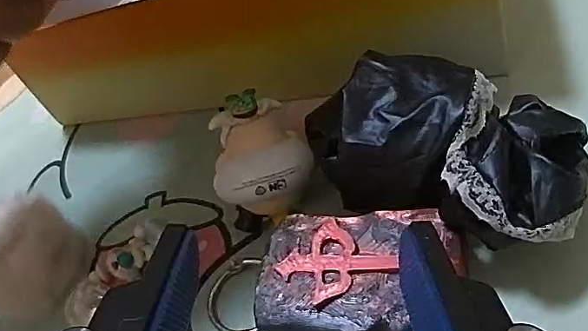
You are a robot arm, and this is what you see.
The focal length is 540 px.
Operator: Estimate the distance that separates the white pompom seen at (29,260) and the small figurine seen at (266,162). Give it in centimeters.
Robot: 11 cm.
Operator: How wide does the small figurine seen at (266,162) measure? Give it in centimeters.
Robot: 4 cm.
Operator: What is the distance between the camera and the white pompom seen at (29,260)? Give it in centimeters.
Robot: 20 cm.
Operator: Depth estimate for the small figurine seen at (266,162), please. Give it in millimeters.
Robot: 184 mm.
